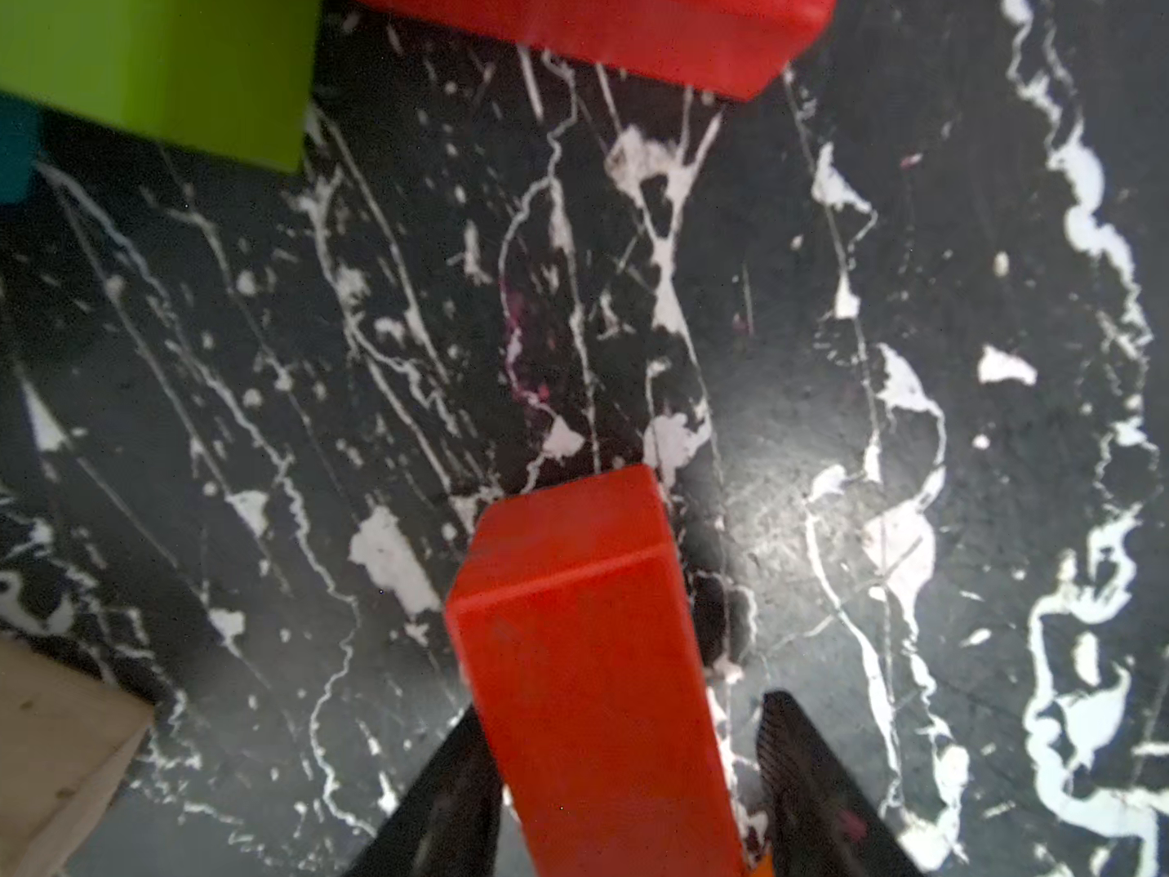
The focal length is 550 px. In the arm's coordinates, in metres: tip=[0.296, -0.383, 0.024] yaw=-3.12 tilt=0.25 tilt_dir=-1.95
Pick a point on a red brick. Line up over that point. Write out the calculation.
Red brick: pixel (567, 581)
Spot straight below the gripper: (640, 726)
Error right in the picture ≈ -0.010 m
Error up in the picture ≈ 0.039 m
Picture right, in the arm's axes = (cos(yaw), sin(yaw)) = (cos(-3.12), sin(-3.12)) = (-1.000, -0.022)
Picture up, in the arm's axes = (-sin(yaw), cos(yaw)) = (0.022, -1.000)
Move = error right × picture right + error up × picture up = -0.010 × (-1.000, -0.022) + 0.039 × (0.022, -1.000) = (0.011, -0.039) m
Target = tip + move = (0.296, -0.383) + (0.011, -0.039) = (0.307, -0.422) m
Length of the move = √(0.011² + (-0.039)²) = 0.041 m
Already lined up (within 0.02 m)? 0.041 ≥ 0.02, so no
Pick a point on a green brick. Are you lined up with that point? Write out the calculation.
Green brick: pixel (125, 28)
Spot straight below the gripper: (640, 726)
Error right in the picture ≈ -0.049 m
Error up in the picture ≈ 0.093 m
Picture right, in the arm's axes = (cos(yaw), sin(yaw)) = (cos(-3.12), sin(-3.12)) = (-1.000, -0.022)
Picture up, in the arm's axes = (-sin(yaw), cos(yaw)) = (0.022, -1.000)
Move = error right × picture right + error up × picture up = -0.049 × (-1.000, -0.022) + 0.093 × (0.022, -1.000) = (0.051, -0.092) m
Target = tip + move = (0.296, -0.383) + (0.051, -0.092) = (0.347, -0.475) m
Length of the move = √(0.051² + (-0.092)²) = 0.105 m
Lined up (within 0.02 m)? 0.105 ≥ 0.02, so no
